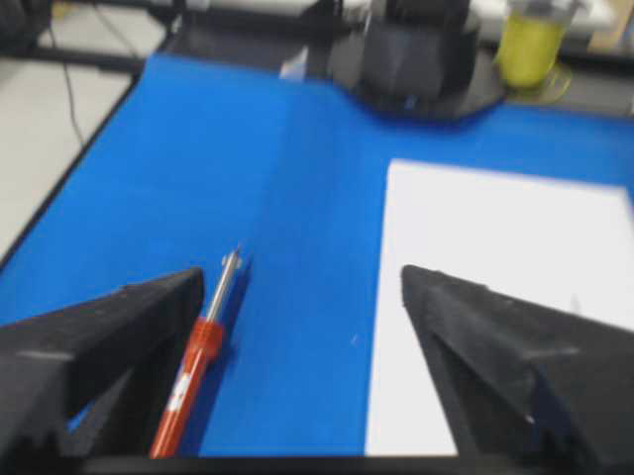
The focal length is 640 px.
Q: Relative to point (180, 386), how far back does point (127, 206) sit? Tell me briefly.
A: Relative to the camera, point (127, 206) is deeper than point (180, 386) by 161 millimetres.
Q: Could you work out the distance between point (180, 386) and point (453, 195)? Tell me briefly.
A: distance from point (180, 386) to point (453, 195) is roughly 307 millimetres
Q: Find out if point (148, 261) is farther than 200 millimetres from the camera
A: yes
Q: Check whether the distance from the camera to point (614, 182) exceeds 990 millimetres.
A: no
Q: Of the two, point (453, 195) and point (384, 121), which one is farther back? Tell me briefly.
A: Between point (453, 195) and point (384, 121), the object deeper in the scene is point (384, 121).
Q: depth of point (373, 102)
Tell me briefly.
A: Point (373, 102) has a depth from the camera of 652 millimetres.
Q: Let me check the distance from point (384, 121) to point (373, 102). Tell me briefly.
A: The segment joining point (384, 121) and point (373, 102) has a length of 32 millimetres.
